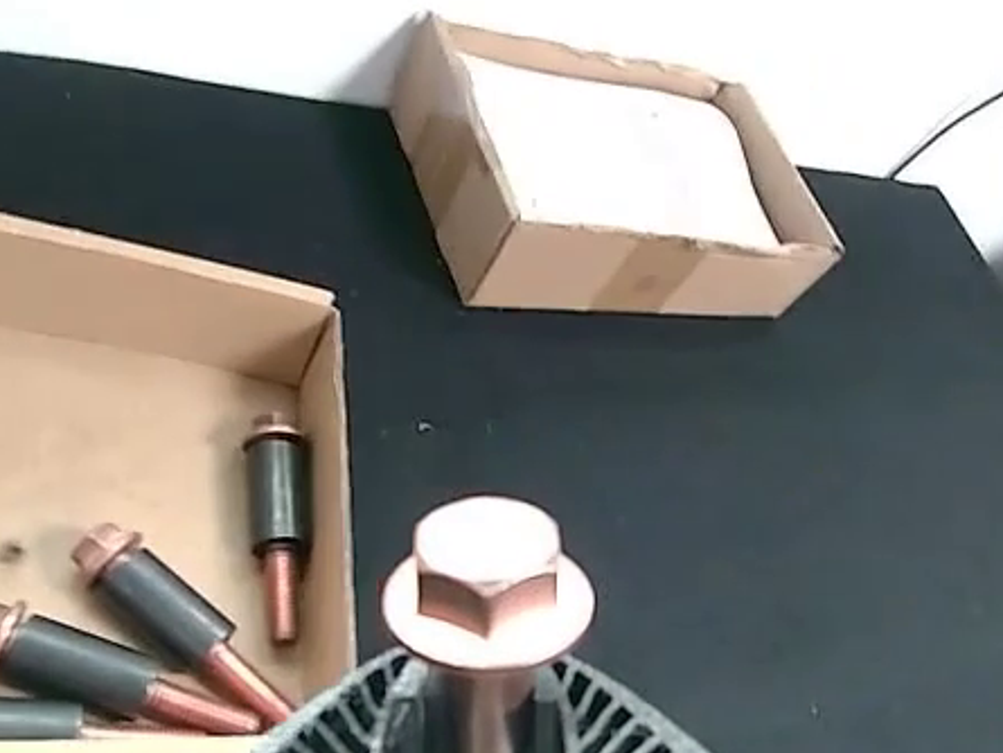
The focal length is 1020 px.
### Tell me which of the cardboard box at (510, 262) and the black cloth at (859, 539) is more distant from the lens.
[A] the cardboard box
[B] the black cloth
B

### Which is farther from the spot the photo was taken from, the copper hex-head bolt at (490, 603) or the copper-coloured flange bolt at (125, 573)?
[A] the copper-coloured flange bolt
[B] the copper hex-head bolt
A

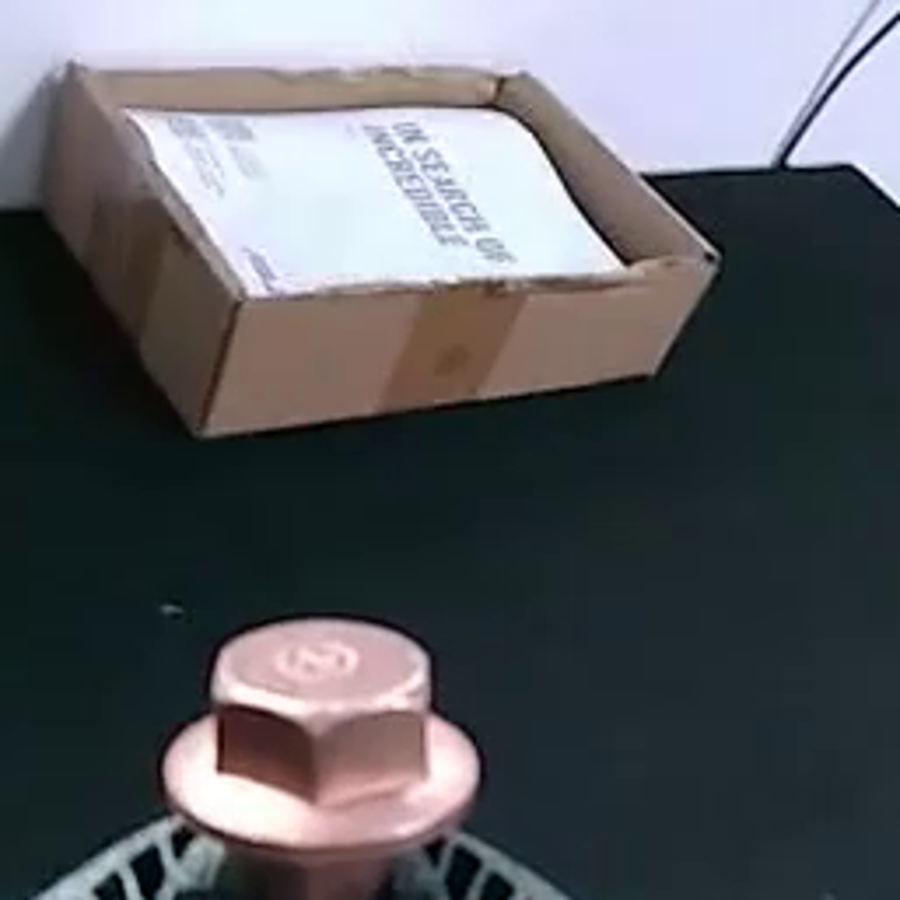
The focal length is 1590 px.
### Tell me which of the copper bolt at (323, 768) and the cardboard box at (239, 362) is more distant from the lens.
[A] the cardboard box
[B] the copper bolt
A

